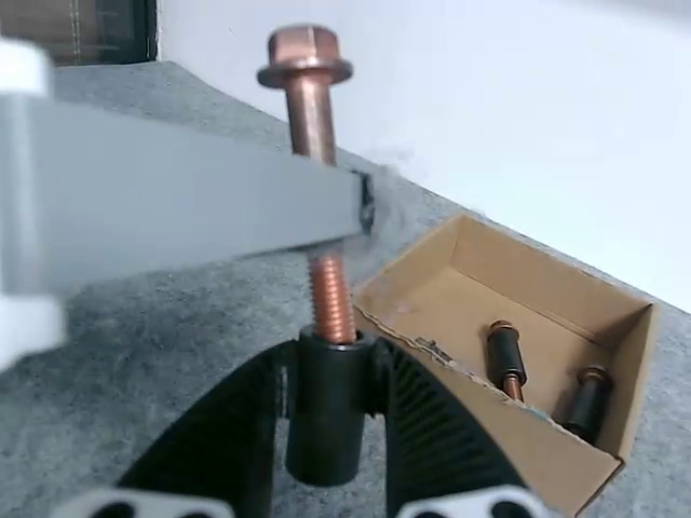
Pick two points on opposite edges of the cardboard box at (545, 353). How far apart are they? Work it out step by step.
Physical span: about 16.5 cm
Edges: (424, 238), (633, 436)
Span in the image = sqrt((633 - 424)^2 + (436 - 238)^2) = 288 px
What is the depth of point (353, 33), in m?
0.514
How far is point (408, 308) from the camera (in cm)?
34.3
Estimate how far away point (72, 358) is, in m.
0.255
